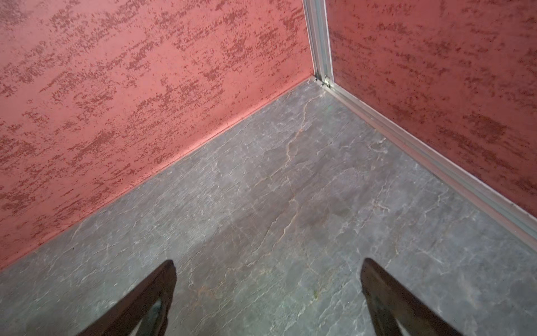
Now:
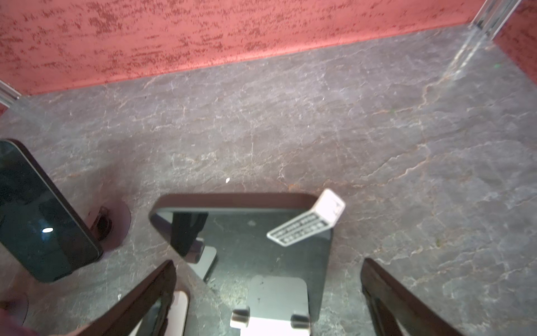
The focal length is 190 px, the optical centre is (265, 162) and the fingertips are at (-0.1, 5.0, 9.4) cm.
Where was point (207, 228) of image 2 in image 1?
out of view
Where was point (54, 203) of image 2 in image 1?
out of view
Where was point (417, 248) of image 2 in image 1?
[302, 308]
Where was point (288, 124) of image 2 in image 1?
[193, 224]
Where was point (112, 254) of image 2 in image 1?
out of view
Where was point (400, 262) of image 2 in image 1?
[291, 330]
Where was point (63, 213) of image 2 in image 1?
out of view
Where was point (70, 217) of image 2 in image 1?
out of view
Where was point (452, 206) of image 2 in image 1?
[320, 250]
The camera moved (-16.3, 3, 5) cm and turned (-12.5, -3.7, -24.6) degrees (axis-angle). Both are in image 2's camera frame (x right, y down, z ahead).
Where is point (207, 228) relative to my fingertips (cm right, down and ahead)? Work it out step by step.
Match in image 1: out of view, so can't triangulate
Estimated depth ≈ 7.5 cm
Right of the camera = (x - centre x) · depth / focal length = (207 - 265) · 7.5 / 190 = -2.3 cm
Down from the camera = (y - centre y) · depth / focal length = (228 - 162) · 7.5 / 190 = 2.6 cm
Offset = (right, down, depth) - fingertips = (-2.3, 2.6, 7.5) - (-0.1, 5.0, 9.4) = (-2.2, -2.4, -1.9) cm
Would the fingertips close on that exact spot? no
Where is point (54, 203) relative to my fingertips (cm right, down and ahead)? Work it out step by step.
Match in image 1: out of view, so can't triangulate
Estimated depth ≈ 20.1 cm
Right of the camera ≈ -22.5 cm
Down from the camera ≈ 4.0 cm
Offset = (right, down, depth) - fingertips = (-22.5, 4.0, 20.1) - (-0.1, 5.0, 9.4) = (-22.4, -1.0, 10.7) cm
Would the fingertips close on that exact spot? no
